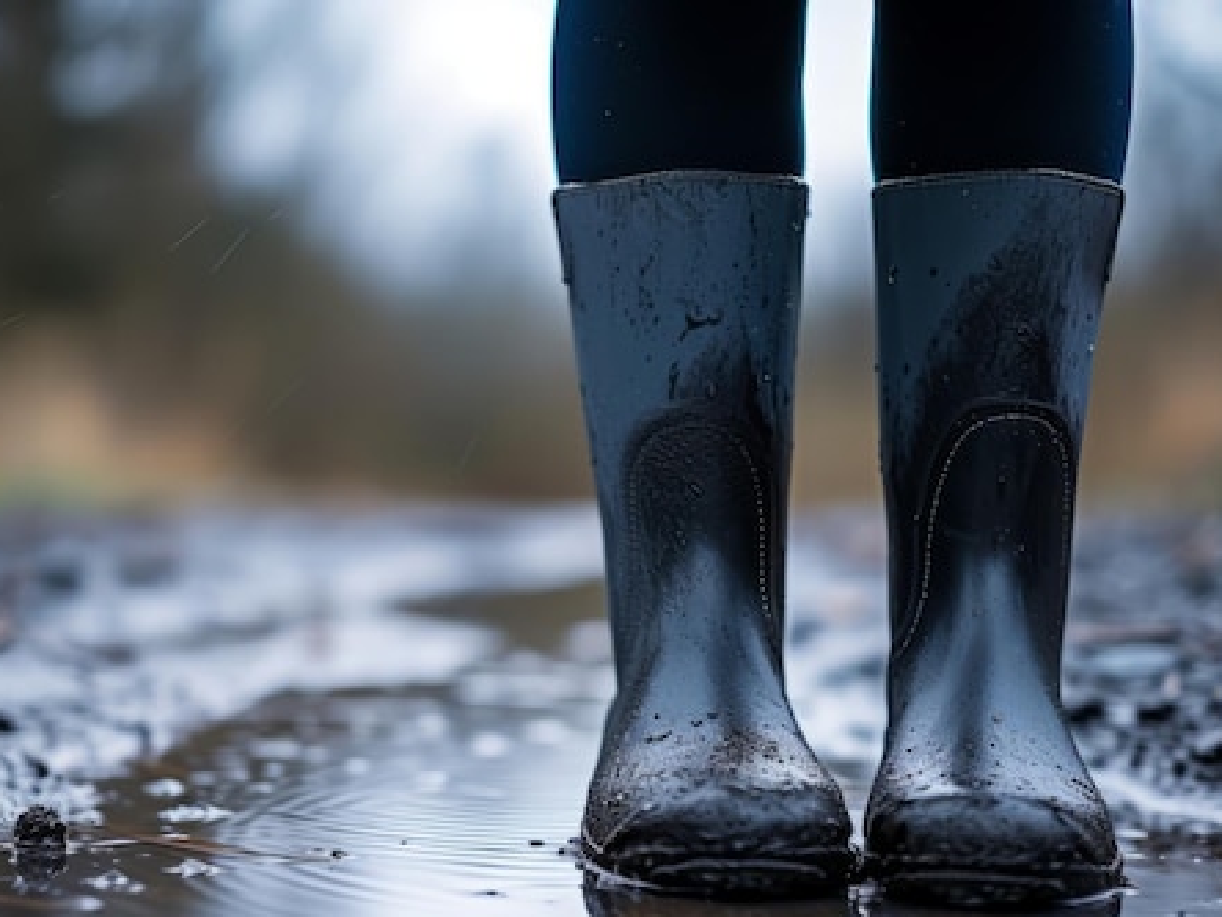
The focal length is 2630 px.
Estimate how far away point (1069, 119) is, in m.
1.098
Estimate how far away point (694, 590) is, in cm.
112.7
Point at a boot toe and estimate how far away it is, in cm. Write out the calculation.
Position in the image: (727, 844)
Endpoints: (582, 838), (849, 844)
Span in pixels = sqrt((849 - 582)^2 + (844 - 838)^2) = 267 px
Actual span ≈ 10.5 cm
Depth = focal length * actual span / span in pixels = 2630 * 10.5 / 267 = 103.4 cm
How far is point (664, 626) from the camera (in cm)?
113.0
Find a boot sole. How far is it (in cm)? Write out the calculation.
Position in the image: (727, 871)
Endpoints: (587, 868), (854, 874)
Span in pixels = sqrt((854 - 587)^2 + (874 - 868)^2) = 267 px
Actual span ≈ 10.5 cm
Depth = focal length * actual span / span in pixels = 2630 * 10.5 / 267 = 103.4 cm
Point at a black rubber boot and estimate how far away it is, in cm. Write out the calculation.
Position in the image: (983, 535)
Endpoints: (983, 904), (989, 177)
Span in pixels = sqrt((989 - 983)^2 + (904 - 177)^2) = 727 px
Actual span ≈ 30.5 cm
Depth = focal length * actual span / span in pixels = 2630 * 30.5 / 727 = 110.3 cm
